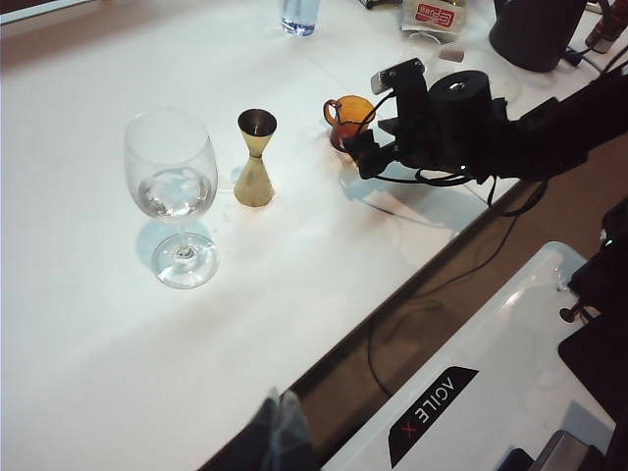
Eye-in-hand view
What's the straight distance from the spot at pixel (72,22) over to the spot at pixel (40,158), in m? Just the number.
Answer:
0.294
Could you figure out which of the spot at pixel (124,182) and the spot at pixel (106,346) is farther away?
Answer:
spot at pixel (124,182)
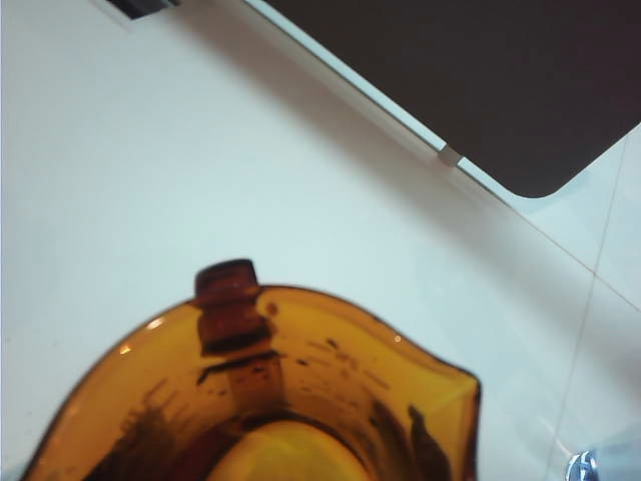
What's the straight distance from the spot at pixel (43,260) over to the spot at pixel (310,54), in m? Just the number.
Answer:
0.366
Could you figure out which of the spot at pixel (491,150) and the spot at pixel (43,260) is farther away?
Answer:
spot at pixel (491,150)
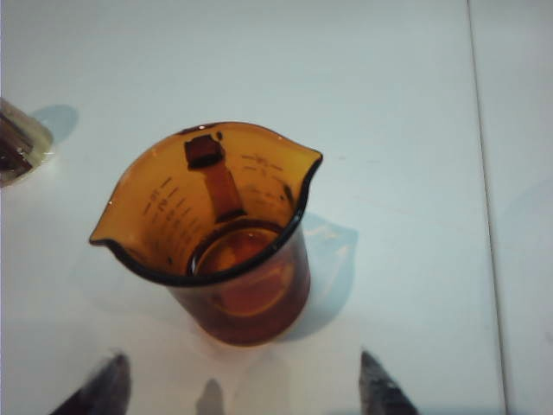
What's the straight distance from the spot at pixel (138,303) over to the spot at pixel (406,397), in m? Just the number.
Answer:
0.108
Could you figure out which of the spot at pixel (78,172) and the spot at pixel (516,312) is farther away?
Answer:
spot at pixel (78,172)
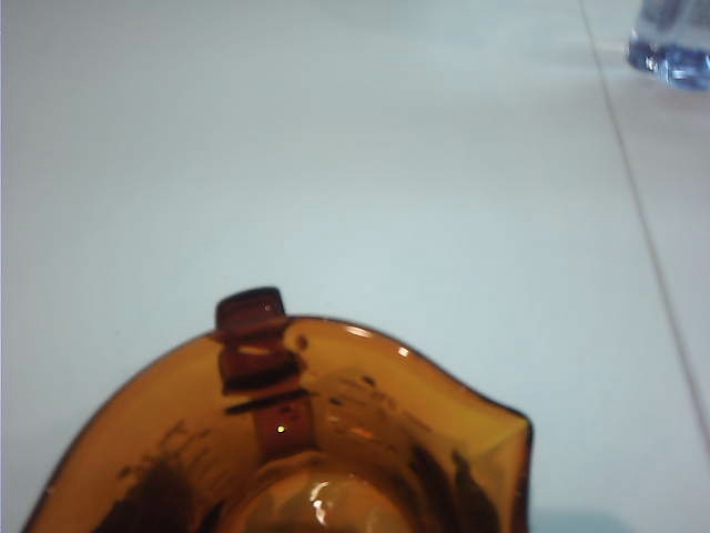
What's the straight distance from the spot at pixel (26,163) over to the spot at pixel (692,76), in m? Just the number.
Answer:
0.325
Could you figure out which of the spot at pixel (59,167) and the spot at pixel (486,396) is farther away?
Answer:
spot at pixel (59,167)
